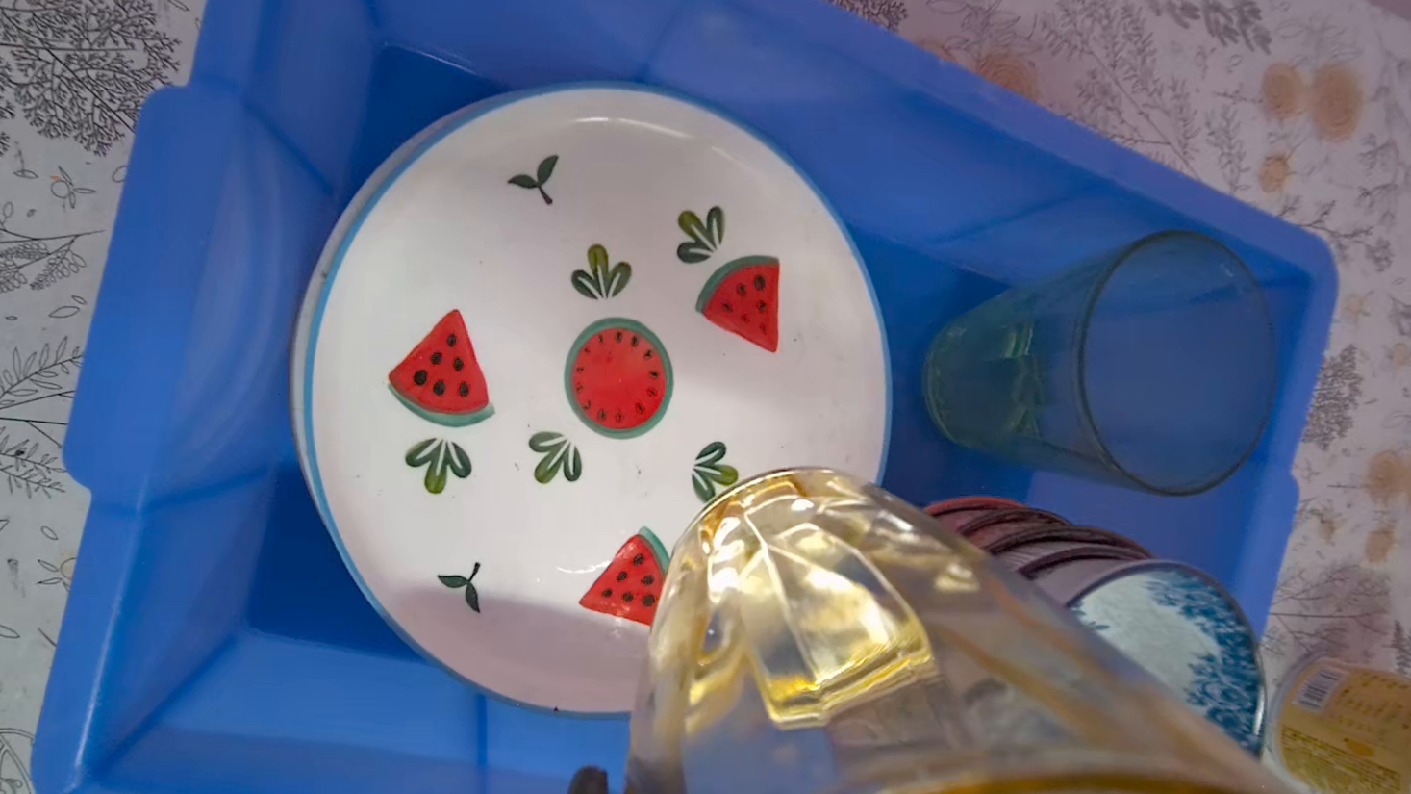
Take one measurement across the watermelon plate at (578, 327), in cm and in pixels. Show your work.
Real span ≈ 20.1 cm
Edge pixels: (355, 576), (793, 165)
Span in pixels = √((793 - 355)² + (576 - 165)²) = 601 px
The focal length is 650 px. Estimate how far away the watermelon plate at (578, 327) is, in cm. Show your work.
Distance = focal length × real span / span in pixels = 650 × 20.1 / 601 = 21.7 cm
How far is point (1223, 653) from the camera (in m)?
0.20
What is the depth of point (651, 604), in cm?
24.5
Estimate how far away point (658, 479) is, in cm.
24.4
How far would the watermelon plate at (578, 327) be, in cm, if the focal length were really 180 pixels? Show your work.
Distance = focal length × real span / span in pixels = 180 × 20.1 / 601 = 6.0 cm
